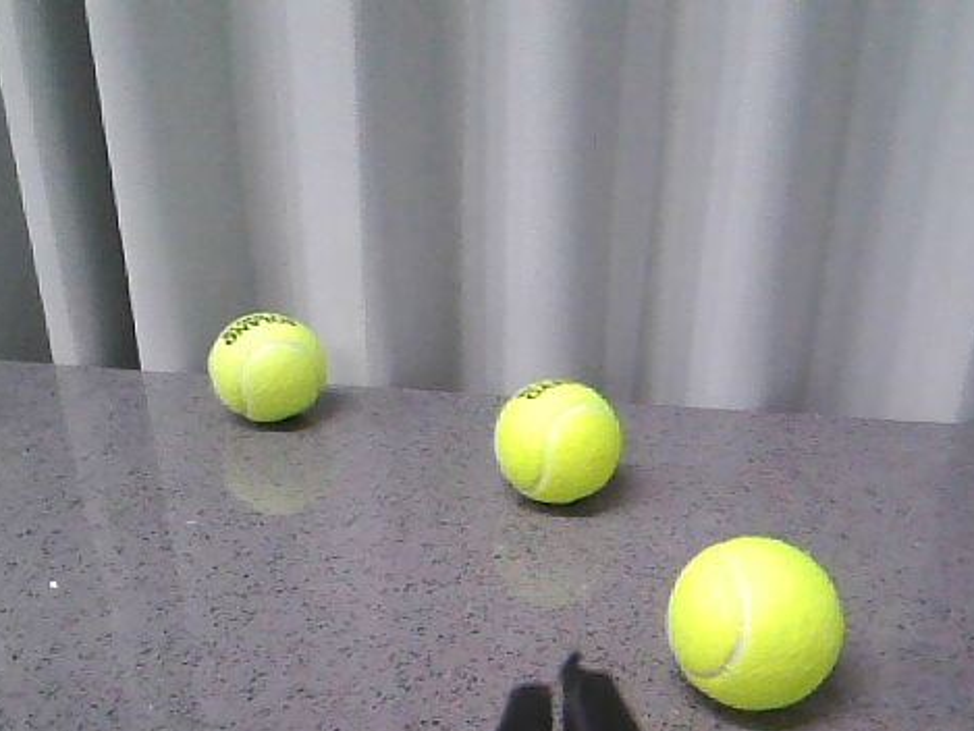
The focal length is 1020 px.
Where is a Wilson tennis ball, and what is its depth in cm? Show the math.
Pixel: (268, 362)
Edges: (208, 366), (325, 366)
Span in the image = 325 − 208 = 117 px
Physical span ≈ 6.8 cm
Distance = focal length × physical span / span in the image = 1020 × 6.8 / 117 = 59.3 cm
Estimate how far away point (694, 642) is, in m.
0.388
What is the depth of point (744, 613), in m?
0.376
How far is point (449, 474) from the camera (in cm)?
58.7
